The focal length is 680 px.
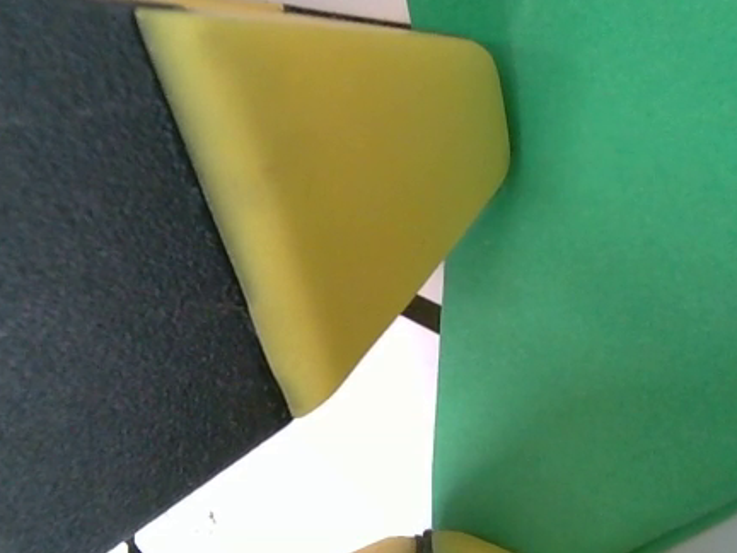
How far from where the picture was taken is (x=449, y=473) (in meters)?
0.091

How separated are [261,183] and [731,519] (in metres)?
0.055

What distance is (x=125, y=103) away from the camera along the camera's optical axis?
0.049m

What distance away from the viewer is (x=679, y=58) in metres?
0.064

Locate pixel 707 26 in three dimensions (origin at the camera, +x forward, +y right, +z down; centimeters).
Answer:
(6.1, 3.1, -2.3)

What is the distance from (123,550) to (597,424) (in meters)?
0.158

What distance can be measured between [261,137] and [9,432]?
0.107 ft

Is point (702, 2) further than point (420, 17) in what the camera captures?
No

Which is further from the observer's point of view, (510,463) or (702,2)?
(510,463)

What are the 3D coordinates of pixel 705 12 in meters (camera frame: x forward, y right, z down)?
(0.061, 0.031, -0.024)

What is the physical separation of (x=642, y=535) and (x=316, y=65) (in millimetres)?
58

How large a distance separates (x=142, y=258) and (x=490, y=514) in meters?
0.057

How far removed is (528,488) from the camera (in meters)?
0.081

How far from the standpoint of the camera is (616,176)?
0.069 meters

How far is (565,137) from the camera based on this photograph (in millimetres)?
73

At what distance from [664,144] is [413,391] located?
1.87 inches

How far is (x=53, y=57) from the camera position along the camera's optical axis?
0.047 meters

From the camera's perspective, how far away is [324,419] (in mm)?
111

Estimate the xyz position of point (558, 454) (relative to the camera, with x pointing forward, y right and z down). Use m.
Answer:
(0.077, 0.023, 0.021)

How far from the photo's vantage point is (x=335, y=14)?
0.333ft

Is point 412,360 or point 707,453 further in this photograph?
point 412,360
